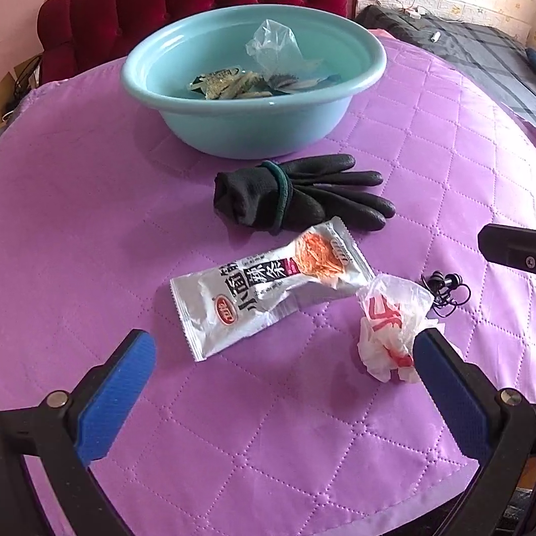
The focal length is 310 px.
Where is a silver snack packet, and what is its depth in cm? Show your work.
Location: (224, 304)
Endpoints: (181, 322), (357, 247)
Span in pixels = √((357 - 181)² + (322 - 247)²) = 191 px
Actual span ≈ 14.0 cm
Distance from the camera = focal length × actual span / span in pixels = 310 × 14.0 / 191 = 22.7 cm
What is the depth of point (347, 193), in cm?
25.1
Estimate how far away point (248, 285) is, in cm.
21.1
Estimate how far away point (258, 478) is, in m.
0.16
